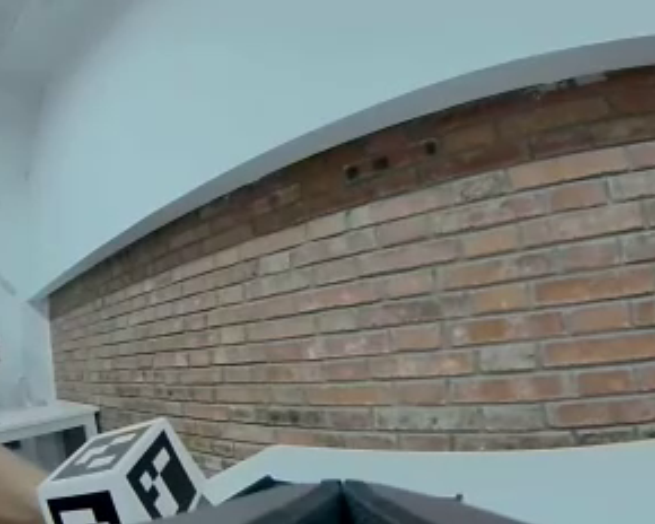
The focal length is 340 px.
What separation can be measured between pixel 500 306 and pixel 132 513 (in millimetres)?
653

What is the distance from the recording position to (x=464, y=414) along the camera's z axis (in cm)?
61.9

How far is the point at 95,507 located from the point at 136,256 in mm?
1372

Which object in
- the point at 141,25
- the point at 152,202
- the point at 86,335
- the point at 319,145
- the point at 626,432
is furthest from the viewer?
the point at 86,335

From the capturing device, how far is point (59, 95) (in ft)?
6.126

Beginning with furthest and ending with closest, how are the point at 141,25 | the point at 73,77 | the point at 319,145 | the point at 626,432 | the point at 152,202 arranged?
the point at 73,77
the point at 141,25
the point at 152,202
the point at 319,145
the point at 626,432

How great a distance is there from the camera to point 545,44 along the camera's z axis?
0.496 meters

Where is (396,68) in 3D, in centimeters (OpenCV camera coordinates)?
(13.2, -38.6, 64.0)

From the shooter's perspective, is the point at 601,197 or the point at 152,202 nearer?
the point at 601,197

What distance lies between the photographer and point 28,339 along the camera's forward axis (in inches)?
68.09

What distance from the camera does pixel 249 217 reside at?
0.992m

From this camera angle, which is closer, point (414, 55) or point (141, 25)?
point (414, 55)

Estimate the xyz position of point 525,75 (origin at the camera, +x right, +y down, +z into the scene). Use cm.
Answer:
(36.1, -36.0, 55.9)

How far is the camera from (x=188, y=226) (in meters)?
1.144

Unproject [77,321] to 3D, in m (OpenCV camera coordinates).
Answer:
(-1.403, 0.292, 1.656)

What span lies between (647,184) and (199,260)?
1.182 m

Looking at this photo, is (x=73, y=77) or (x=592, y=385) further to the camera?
(x=73, y=77)

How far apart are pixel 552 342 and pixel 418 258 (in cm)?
31.6

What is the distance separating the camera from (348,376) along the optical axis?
0.767 metres

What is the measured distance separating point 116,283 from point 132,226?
1.490ft

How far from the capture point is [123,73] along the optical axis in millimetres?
1312

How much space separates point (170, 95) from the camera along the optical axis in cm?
105.8

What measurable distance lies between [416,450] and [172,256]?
3.329 feet
